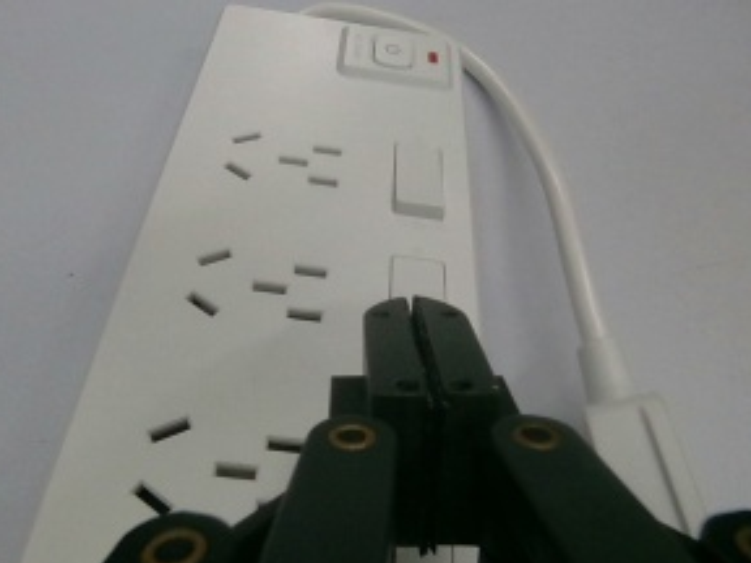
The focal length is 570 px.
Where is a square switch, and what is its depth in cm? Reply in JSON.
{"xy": [418, 178], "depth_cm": 15.6}
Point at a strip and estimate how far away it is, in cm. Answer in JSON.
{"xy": [256, 274], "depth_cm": 13.3}
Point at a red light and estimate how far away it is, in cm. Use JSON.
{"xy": [431, 56], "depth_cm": 19.0}
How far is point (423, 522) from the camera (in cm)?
7.9
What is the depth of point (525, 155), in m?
0.207
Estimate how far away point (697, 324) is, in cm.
17.2
